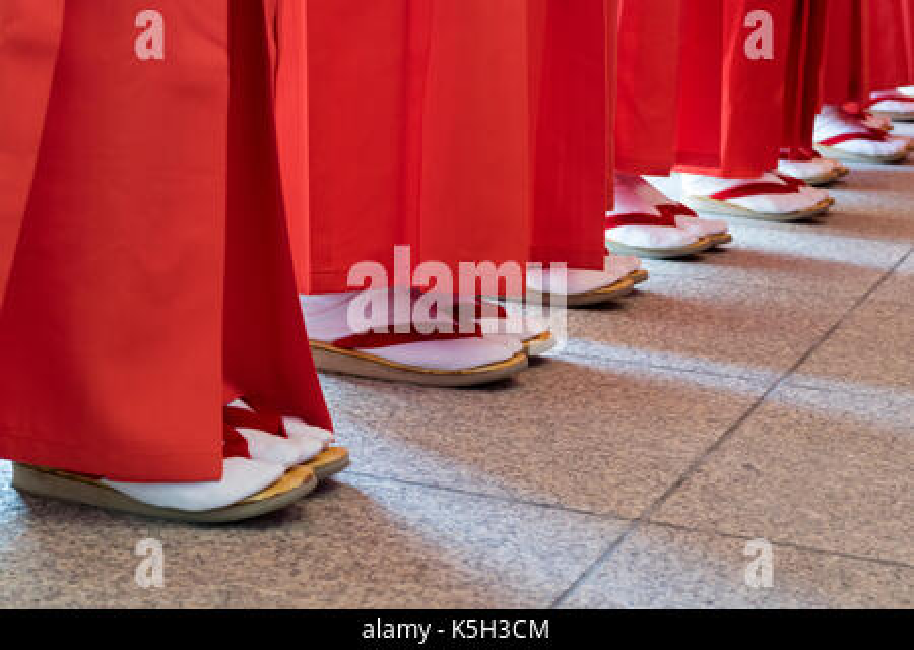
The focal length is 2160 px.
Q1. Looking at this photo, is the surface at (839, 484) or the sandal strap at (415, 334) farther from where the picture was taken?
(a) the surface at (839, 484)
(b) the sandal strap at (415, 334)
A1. b

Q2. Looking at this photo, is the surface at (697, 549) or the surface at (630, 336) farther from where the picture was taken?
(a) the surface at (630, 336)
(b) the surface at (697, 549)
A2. a

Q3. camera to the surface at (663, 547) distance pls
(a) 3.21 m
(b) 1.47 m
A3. b

